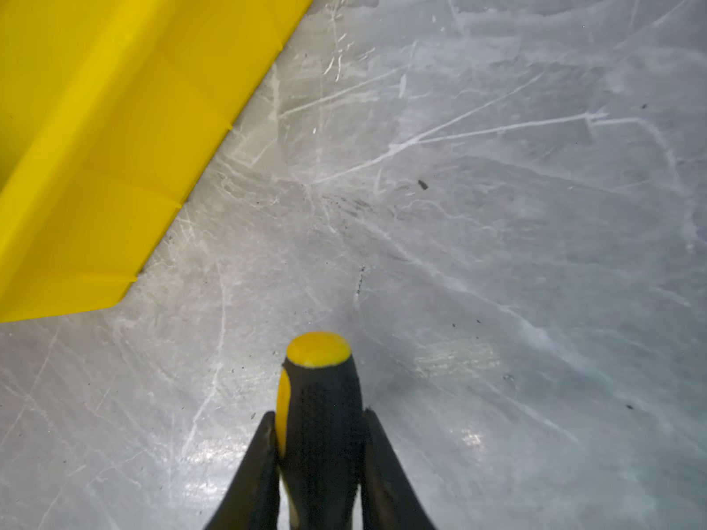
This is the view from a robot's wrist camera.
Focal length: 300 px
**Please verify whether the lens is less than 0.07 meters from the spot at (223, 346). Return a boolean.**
false

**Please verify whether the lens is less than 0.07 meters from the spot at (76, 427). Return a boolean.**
false

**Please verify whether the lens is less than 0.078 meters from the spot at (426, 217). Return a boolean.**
false

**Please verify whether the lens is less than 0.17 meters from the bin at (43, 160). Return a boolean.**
true

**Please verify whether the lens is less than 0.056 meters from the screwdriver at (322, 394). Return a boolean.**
false

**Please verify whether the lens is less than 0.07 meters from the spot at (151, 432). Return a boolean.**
false

